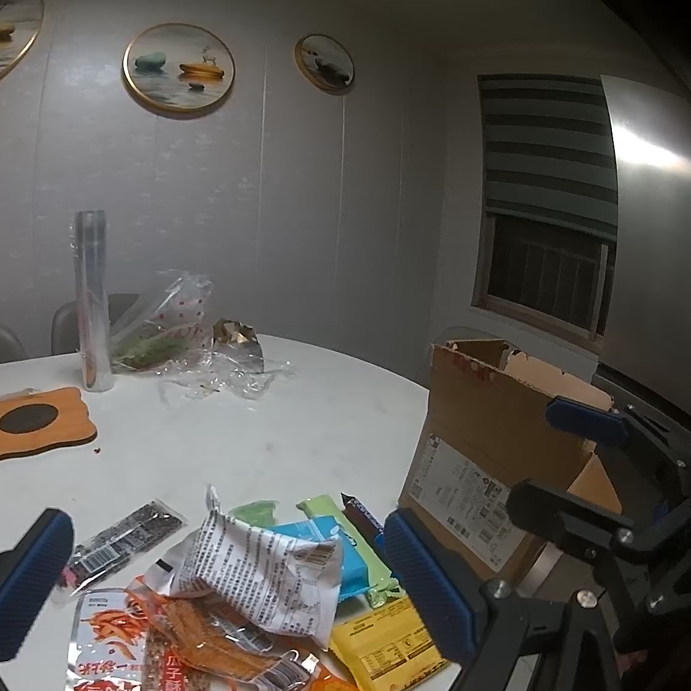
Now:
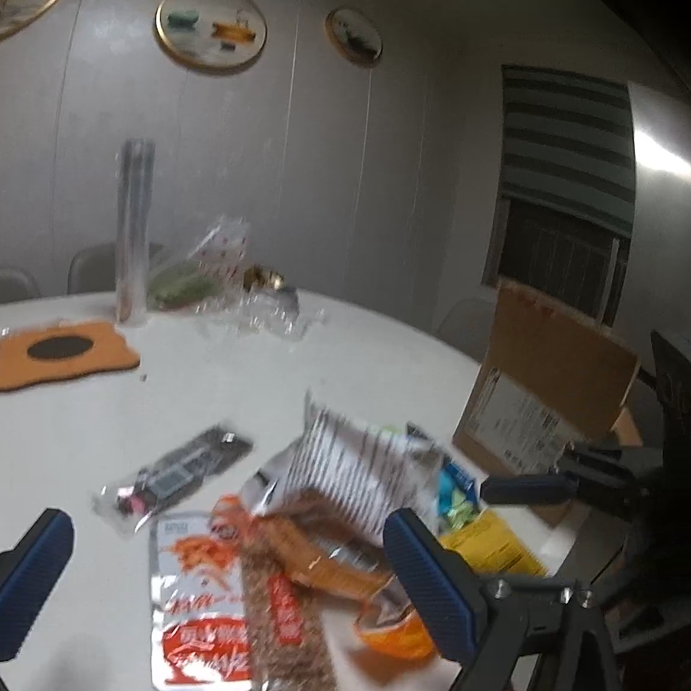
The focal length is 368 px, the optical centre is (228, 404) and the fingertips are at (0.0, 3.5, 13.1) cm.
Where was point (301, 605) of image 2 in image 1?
[189, 678]
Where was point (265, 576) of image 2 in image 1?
[162, 651]
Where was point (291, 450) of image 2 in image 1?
[189, 541]
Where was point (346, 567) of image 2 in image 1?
[236, 649]
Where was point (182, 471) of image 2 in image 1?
[111, 549]
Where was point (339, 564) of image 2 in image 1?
[231, 645]
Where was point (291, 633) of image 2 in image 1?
out of view
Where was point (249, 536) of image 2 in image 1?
[155, 614]
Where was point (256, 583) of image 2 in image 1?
[154, 656]
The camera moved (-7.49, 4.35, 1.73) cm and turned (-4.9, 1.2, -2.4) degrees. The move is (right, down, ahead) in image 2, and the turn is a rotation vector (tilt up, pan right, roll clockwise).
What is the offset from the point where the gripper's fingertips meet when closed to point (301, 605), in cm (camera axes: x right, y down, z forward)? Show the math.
Match in image 1: (189, 678)
Lens distortion: too large to triangulate
Depth by eye ≈ 17.7 cm
Right of the camera ≈ 4.0 cm
Down from the camera ≈ 11.0 cm
From the fingertips = (right, down, depth) - fingertips = (4.0, 11.0, 17.7) - (0.0, 3.5, 13.1) = (4.0, 7.5, 4.6) cm
Between the fingers? no
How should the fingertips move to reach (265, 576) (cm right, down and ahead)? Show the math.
Match in image 1: (162, 651)
Lens distortion: too large to triangulate
Depth by eye ≈ 19.3 cm
Right of the camera ≈ 2.1 cm
Down from the camera ≈ 9.9 cm
From the fingertips = (right, down, depth) - fingertips = (2.1, 9.9, 19.3) - (0.0, 3.5, 13.1) = (2.1, 6.4, 6.2) cm
Between the fingers? no
